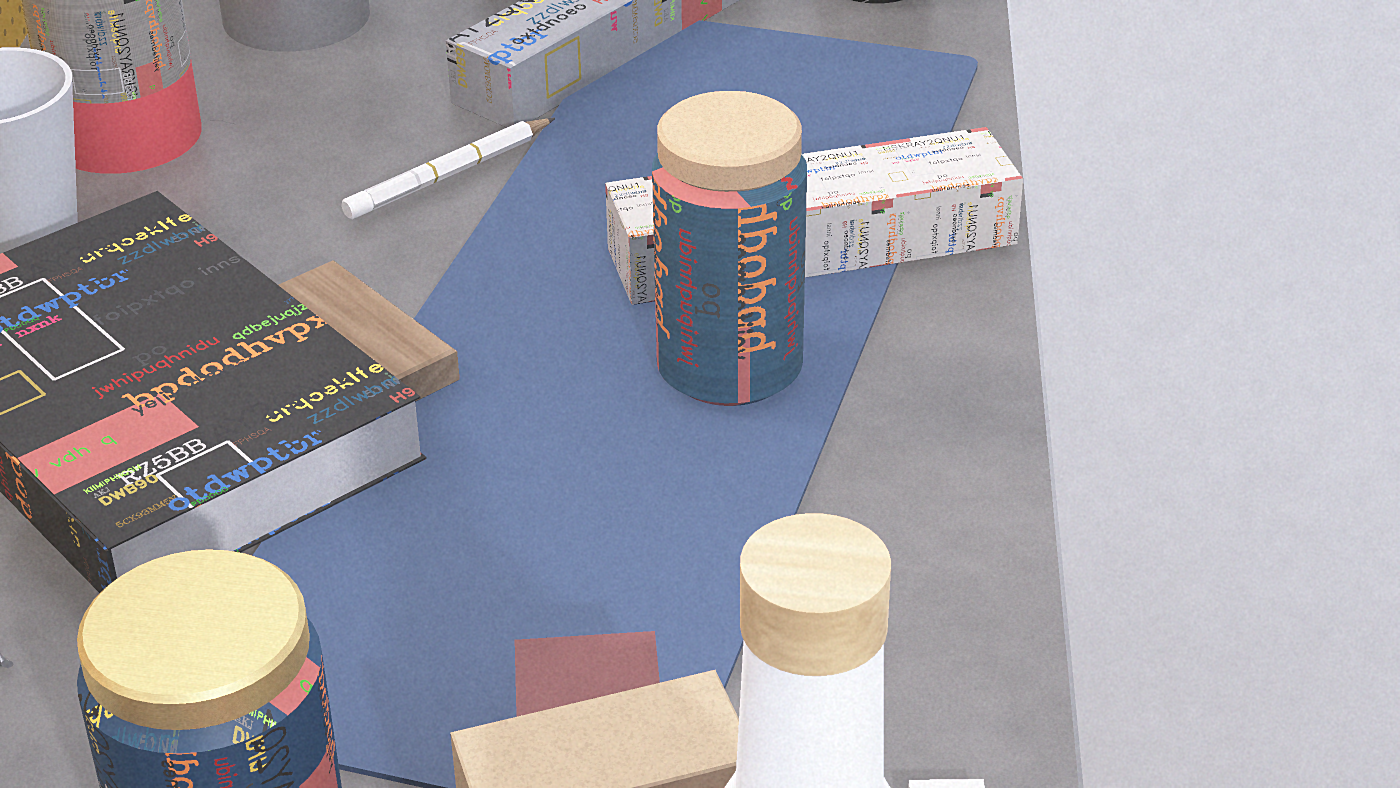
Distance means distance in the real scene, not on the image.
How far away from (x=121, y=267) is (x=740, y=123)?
0.290m

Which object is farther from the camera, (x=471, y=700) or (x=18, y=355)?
(x=18, y=355)

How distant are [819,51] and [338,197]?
278mm

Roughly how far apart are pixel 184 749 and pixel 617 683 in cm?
15.3

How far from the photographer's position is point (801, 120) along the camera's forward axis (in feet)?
3.885

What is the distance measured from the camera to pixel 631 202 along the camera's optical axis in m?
1.053

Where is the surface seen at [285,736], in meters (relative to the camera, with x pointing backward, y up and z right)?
(-0.724, -0.107, -0.130)

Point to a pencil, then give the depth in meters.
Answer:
(441, 167), 1.135 meters

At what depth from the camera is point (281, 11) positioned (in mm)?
1238

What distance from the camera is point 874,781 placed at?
48.7 cm

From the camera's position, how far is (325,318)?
3.333 ft

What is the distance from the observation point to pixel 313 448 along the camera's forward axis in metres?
0.919

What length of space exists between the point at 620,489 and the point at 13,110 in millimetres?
376

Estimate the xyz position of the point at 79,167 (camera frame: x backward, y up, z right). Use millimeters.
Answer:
(-1156, 113, -310)

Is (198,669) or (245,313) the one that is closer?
(198,669)

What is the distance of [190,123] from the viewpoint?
1.168m

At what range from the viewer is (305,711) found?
730 mm
